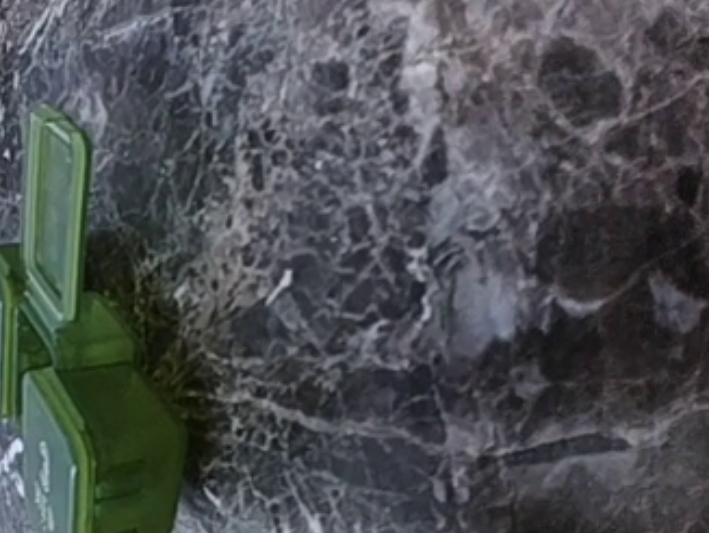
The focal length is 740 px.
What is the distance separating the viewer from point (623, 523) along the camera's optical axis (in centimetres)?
7.5

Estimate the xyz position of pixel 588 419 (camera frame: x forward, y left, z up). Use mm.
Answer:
(78, -26, -16)

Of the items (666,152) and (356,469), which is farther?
(356,469)

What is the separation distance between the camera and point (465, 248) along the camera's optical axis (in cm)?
8.9

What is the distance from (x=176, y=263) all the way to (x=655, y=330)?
94 millimetres

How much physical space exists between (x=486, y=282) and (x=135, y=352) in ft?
0.282

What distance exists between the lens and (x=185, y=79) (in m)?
0.131

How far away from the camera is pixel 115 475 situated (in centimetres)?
12.1

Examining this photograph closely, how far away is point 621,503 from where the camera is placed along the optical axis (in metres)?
0.075

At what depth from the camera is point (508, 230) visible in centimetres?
8.4

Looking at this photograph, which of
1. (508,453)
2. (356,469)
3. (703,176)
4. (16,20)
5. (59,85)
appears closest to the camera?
(703,176)

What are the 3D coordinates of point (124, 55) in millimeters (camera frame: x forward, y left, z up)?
(148, 48, 46)

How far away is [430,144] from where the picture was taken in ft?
0.300

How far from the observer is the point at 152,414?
5.15 inches

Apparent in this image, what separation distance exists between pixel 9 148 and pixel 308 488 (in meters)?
0.156

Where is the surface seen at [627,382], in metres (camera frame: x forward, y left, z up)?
(0.074, -0.029, -0.012)

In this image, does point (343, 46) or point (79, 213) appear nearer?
point (343, 46)

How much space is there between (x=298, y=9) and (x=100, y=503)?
0.089 meters

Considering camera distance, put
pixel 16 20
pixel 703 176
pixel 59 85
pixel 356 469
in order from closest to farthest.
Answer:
pixel 703 176 → pixel 356 469 → pixel 59 85 → pixel 16 20

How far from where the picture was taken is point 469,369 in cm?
9.0

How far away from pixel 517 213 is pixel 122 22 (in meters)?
0.104

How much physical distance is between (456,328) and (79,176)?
0.073 meters
